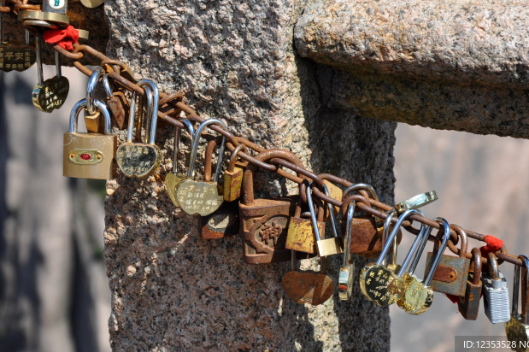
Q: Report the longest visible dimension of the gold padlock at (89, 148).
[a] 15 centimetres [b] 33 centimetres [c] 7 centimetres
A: c
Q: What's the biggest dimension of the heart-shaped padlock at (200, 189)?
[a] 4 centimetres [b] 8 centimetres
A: b
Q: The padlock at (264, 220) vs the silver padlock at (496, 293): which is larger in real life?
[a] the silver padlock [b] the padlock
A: b
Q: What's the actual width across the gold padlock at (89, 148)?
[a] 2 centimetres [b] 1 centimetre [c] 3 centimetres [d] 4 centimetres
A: d
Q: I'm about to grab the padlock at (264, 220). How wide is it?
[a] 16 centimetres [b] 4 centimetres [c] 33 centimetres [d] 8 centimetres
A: b
